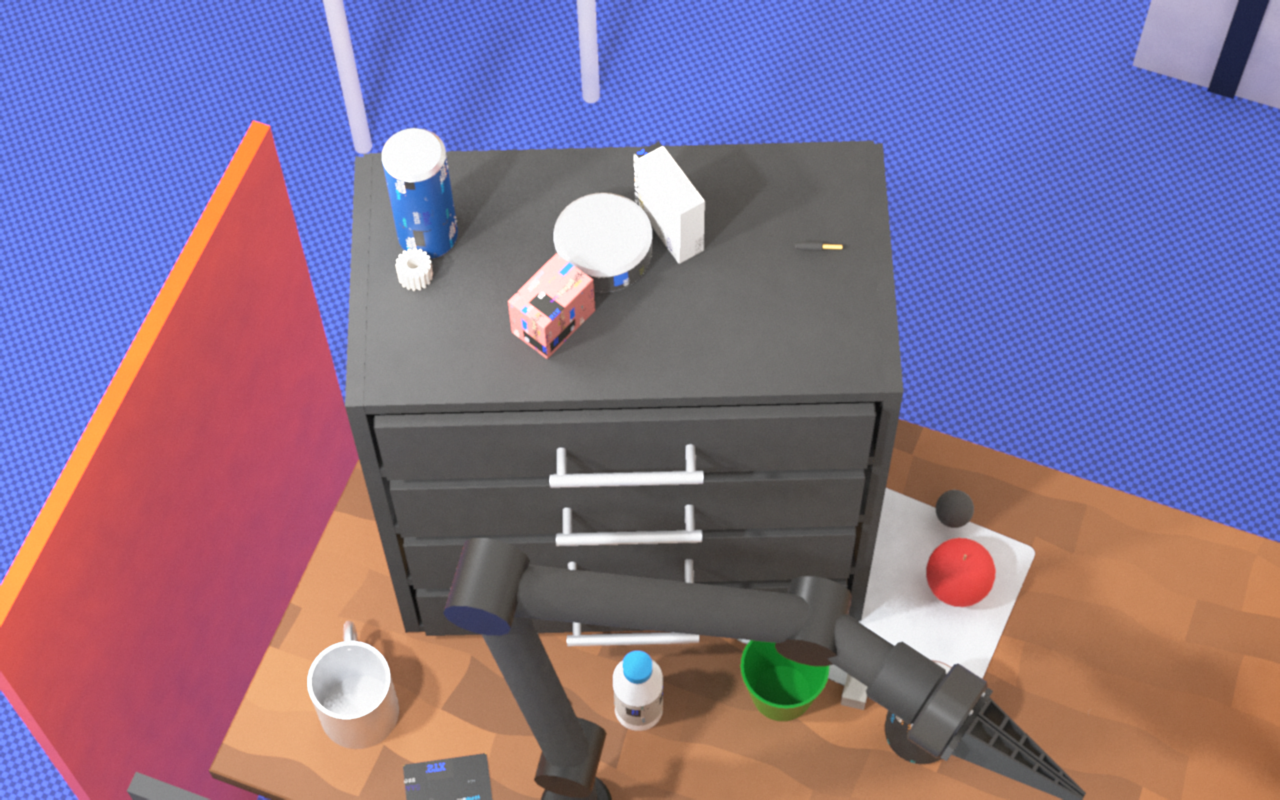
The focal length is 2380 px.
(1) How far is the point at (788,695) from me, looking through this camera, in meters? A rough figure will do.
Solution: Maybe 2.4 meters.
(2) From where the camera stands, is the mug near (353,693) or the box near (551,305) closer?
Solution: Should be the box.
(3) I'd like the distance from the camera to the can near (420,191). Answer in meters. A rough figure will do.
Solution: It's about 2.0 meters away.
